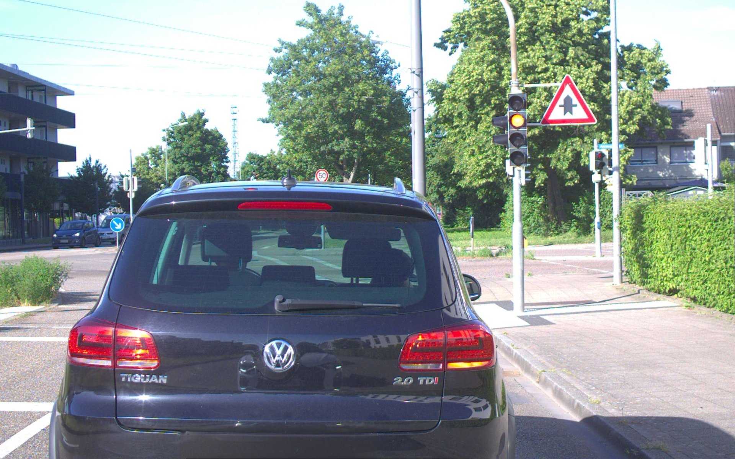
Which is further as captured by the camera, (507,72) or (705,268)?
(507,72)

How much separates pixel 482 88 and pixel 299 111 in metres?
19.8

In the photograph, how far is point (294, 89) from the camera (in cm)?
6817

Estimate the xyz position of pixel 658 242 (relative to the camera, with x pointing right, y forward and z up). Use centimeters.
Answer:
(473, 2115, -28)

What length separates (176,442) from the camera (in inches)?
187

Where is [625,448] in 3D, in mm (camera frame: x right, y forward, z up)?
(1701, 8579, -1452)

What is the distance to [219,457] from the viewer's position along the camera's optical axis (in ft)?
15.8

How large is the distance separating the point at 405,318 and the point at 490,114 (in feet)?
147

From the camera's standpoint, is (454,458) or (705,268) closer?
(454,458)

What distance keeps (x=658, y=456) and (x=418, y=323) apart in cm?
357

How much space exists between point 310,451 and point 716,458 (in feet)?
12.6

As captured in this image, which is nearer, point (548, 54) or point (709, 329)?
point (709, 329)

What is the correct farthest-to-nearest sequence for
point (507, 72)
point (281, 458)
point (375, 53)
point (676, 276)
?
point (375, 53), point (507, 72), point (676, 276), point (281, 458)

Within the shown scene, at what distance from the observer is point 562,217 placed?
2042 inches

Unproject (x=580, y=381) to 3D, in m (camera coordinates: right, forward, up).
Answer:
(1.86, 11.33, -1.35)

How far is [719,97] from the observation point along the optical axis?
75.5m

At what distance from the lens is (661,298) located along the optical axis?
68.5 feet

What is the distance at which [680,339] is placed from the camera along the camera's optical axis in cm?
1455

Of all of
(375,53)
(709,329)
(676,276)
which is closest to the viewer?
(709,329)

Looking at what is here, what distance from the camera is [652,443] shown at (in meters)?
8.25

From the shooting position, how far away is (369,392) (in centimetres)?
466

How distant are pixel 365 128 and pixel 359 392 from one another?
6361 cm

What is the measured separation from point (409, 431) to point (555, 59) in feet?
148
